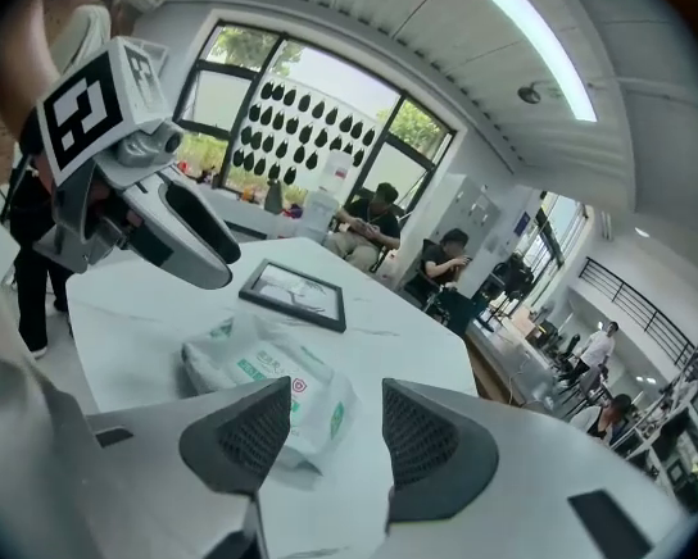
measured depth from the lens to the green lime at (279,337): not in frame
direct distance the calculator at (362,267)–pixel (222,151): no calculator in view
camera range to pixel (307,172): 2.32 m
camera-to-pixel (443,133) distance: 2.34 m
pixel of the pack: (266,371)
